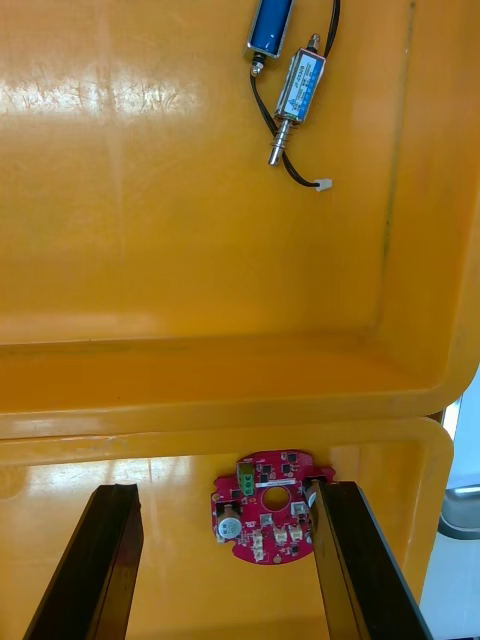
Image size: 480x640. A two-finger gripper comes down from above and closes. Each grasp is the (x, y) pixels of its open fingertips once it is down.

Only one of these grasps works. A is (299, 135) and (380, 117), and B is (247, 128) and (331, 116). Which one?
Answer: B

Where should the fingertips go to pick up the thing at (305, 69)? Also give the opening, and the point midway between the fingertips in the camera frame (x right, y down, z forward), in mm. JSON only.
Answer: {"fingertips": [[249, 122], [336, 100]], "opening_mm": 46, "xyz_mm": [32, -101, 198]}

